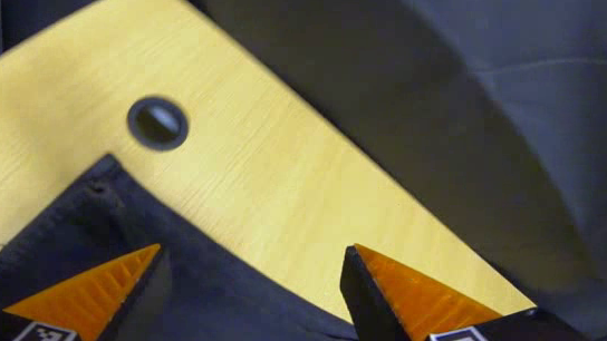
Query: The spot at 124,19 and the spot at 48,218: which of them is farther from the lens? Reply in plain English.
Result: It's the spot at 124,19.
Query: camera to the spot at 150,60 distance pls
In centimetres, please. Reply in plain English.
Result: I'd say 27.9 cm.
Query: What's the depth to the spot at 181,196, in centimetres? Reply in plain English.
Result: The camera is 25.8 cm from the spot at 181,196.
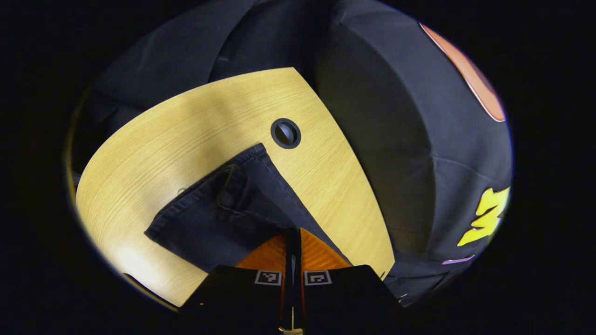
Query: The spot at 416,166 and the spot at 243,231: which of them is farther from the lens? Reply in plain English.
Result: It's the spot at 416,166.
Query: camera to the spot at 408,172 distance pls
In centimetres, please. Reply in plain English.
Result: I'd say 27.7 cm.
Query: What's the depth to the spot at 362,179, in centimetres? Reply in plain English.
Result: The camera is 37.2 cm from the spot at 362,179.
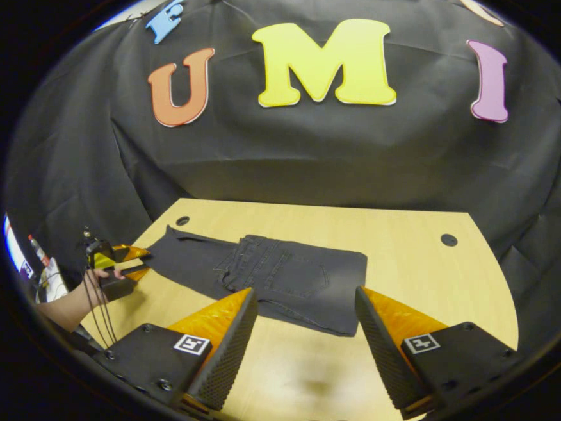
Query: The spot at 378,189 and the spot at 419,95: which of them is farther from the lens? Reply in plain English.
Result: It's the spot at 378,189.
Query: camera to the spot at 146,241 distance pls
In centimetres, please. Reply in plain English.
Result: I'd say 62.5 cm.
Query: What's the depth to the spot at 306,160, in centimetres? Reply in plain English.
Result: The camera is 57.2 cm from the spot at 306,160.
